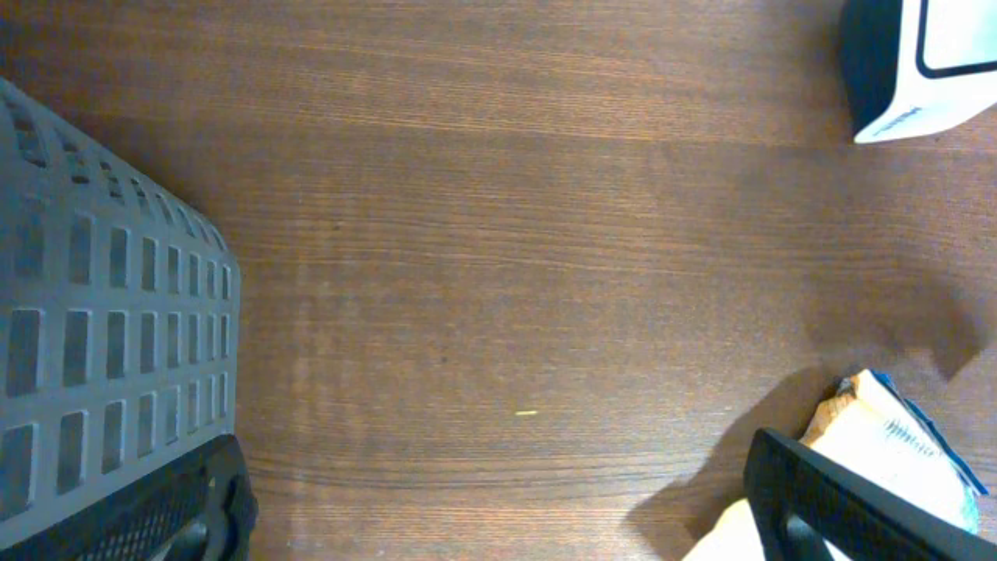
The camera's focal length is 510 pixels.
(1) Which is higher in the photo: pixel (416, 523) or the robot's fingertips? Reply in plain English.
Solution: The robot's fingertips are higher in the photo.
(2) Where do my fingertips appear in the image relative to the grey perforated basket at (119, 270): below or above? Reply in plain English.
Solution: The fingertips appear below the grey perforated basket at (119, 270) in the image.
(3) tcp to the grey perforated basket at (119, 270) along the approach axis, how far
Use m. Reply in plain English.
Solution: The approach-axis offset between the TCP and the grey perforated basket at (119, 270) is 0.112 meters.
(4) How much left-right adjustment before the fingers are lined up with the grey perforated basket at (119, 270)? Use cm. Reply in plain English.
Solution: The arm's lateral step to align the jaws with the grey perforated basket at (119, 270) is 15.4 centimeters to the left.
